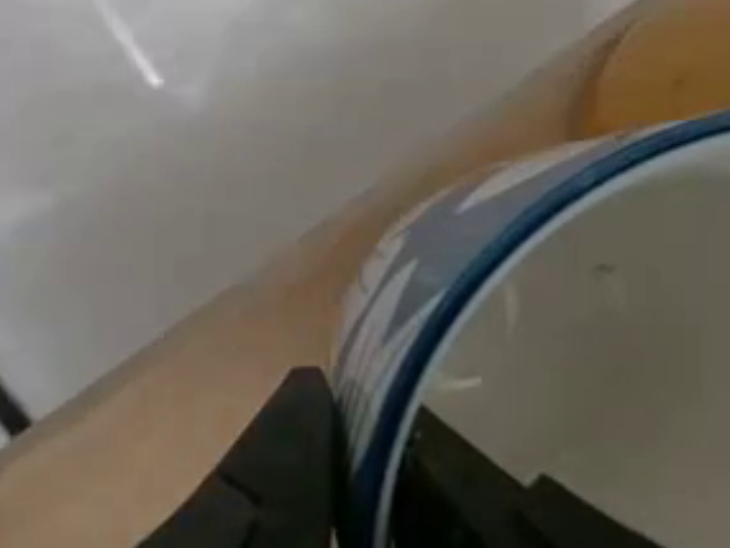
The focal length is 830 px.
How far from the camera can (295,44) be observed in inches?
13.37

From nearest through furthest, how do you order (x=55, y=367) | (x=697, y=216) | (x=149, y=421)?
(x=697, y=216) → (x=149, y=421) → (x=55, y=367)

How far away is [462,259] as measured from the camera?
86 mm

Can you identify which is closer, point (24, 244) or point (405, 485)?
point (405, 485)

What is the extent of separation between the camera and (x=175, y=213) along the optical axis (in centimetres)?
33.4

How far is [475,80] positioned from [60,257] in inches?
7.72

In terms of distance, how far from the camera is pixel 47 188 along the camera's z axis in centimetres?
31.1

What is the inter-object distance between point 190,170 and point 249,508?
0.279 m

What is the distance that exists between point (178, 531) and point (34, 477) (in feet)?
0.445

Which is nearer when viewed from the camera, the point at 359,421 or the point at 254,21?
the point at 359,421

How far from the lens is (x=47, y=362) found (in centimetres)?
32.5

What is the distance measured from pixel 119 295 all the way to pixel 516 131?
18.8 centimetres

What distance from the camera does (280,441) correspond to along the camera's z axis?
0.269ft

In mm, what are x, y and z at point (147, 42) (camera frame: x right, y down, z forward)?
(-85, -90, 314)

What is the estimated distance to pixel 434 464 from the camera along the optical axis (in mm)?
79

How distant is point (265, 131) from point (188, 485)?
18.2 cm

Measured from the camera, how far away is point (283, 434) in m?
0.084

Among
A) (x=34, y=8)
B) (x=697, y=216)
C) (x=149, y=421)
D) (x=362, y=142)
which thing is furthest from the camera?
(x=362, y=142)

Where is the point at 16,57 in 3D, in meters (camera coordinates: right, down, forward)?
(-0.131, -0.081, 0.296)

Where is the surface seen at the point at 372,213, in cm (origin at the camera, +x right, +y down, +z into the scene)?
(0.1, -1.5, 20.5)

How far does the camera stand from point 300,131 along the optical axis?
0.348m

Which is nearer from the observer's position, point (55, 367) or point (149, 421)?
point (149, 421)

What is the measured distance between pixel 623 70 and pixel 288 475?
169 millimetres
